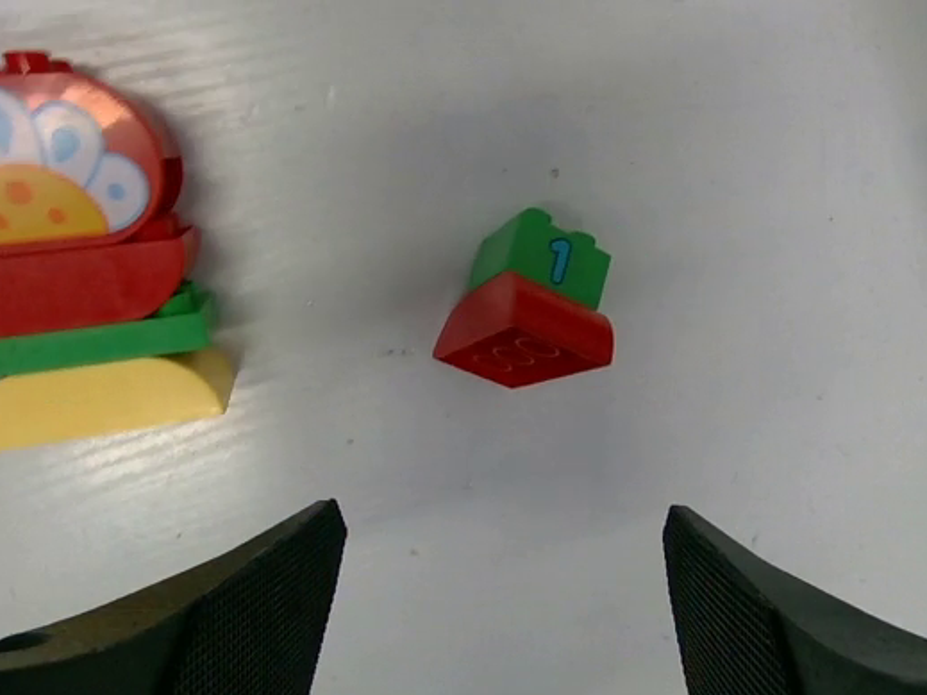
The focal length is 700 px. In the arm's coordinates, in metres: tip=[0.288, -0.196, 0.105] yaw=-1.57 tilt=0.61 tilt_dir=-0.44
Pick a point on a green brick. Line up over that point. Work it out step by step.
Green brick: pixel (533, 249)
Where the gripper would land: (431, 391)
Gap right in the picture ~ 0.026 m
Gap up in the picture ~ 0.049 m
Picture right, in the arm's axes = (cos(yaw), sin(yaw)) = (cos(-1.57), sin(-1.57)) = (0.001, -1.000)
Picture up, in the arm's axes = (-sin(yaw), cos(yaw)) = (1.000, 0.001)
Move = gap right * picture right + gap up * picture up = 0.026 * (0.001, -1.000) + 0.049 * (1.000, 0.001) = (0.049, -0.026) m
Target = tip + move = (0.288, -0.196) + (0.049, -0.026) = (0.337, -0.222) m
Distance to move = sqrt(0.049**2 + (-0.026)**2) = 0.055 m
Lined up already (within 0.02 m)? 0.055 >= 0.02, so no
